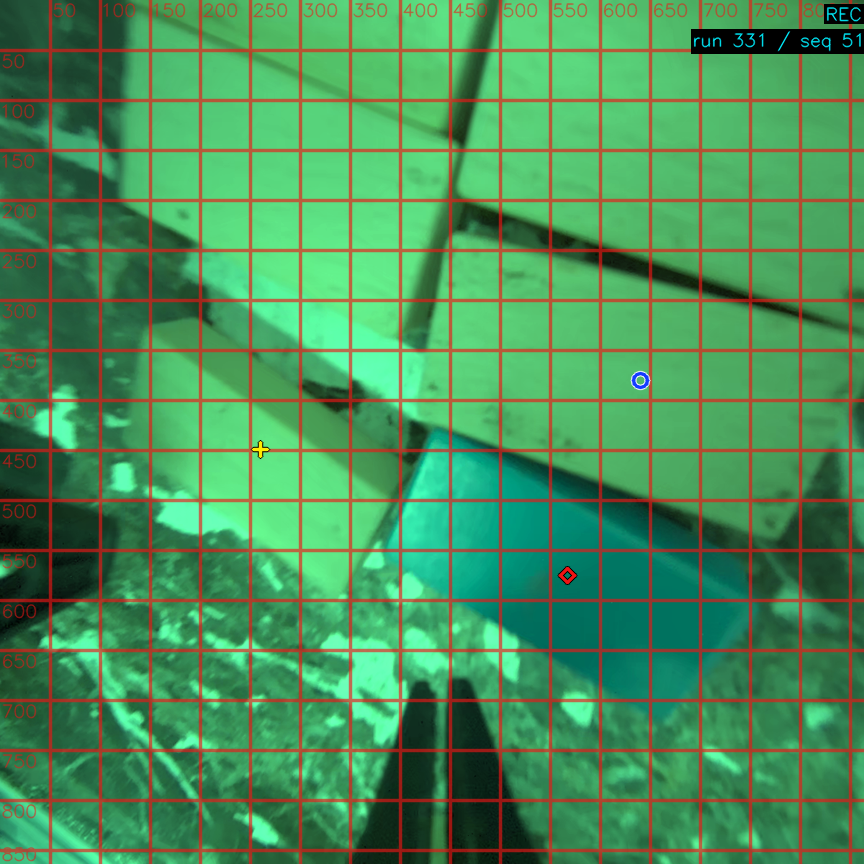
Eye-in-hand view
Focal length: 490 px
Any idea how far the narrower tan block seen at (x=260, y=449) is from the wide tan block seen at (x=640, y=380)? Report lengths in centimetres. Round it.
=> 7
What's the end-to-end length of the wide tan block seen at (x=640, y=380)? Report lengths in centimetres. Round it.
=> 6
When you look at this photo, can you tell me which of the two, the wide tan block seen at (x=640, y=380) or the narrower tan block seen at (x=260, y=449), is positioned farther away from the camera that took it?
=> narrower tan block
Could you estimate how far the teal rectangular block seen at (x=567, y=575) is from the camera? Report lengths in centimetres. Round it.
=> 8
